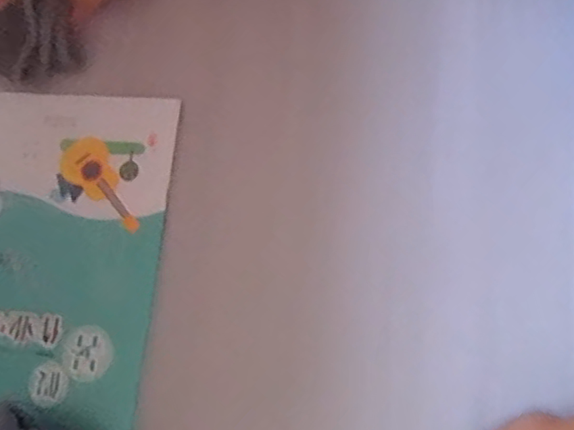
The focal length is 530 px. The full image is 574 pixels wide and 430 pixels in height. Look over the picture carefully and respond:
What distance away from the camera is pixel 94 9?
0.49m

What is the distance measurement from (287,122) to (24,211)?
22.4cm

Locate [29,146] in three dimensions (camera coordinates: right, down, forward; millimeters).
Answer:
(-208, -58, 491)

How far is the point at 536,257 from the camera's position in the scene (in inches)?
15.26

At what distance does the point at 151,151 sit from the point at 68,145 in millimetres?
72

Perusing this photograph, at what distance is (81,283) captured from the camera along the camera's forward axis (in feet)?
1.52

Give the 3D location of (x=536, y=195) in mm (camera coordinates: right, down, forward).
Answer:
(199, -15, 398)

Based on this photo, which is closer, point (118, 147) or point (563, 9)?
point (563, 9)

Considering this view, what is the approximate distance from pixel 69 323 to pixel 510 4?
44.0 cm

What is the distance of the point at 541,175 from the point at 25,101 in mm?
432

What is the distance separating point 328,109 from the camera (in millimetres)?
459

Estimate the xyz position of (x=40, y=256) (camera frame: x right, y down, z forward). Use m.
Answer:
(-0.190, 0.031, 0.475)

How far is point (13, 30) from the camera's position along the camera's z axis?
492mm

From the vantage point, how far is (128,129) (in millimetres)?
471

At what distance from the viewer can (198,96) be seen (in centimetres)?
46.7

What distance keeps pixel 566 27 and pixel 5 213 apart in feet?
1.59

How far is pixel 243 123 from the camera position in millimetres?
465

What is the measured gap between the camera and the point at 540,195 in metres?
0.40

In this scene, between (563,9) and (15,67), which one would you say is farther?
(15,67)

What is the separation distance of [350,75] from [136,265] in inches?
9.23
